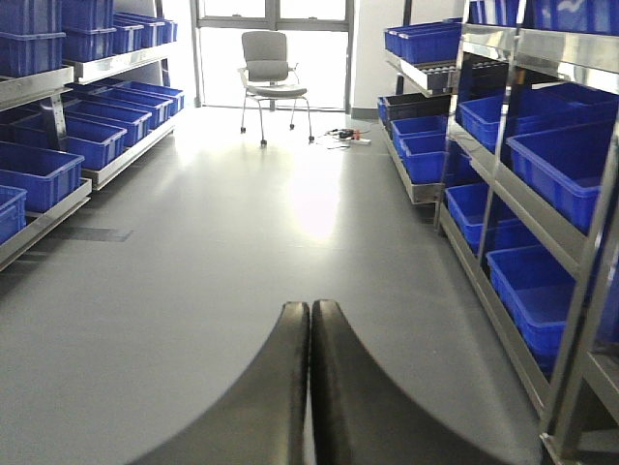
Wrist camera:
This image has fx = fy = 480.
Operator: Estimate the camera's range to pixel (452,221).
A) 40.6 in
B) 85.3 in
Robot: B) 85.3 in
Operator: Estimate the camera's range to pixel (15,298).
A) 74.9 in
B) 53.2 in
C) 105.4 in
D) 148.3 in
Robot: A) 74.9 in
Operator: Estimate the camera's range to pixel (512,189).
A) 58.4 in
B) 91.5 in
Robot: A) 58.4 in
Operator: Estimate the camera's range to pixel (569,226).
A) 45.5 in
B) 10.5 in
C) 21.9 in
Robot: A) 45.5 in
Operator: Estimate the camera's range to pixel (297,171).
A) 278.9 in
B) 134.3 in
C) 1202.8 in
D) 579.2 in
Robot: B) 134.3 in
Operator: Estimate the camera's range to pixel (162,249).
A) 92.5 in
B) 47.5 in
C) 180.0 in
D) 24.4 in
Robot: A) 92.5 in
